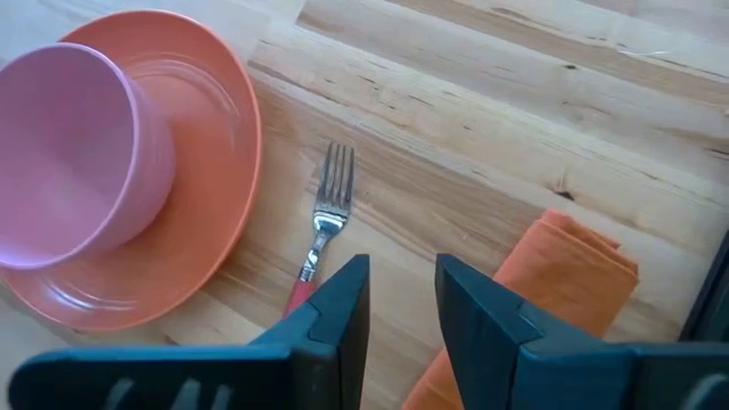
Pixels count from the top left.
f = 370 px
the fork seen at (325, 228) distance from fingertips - 17.3 cm
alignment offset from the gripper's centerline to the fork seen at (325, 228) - left: 4.3 cm, down: 5.7 cm
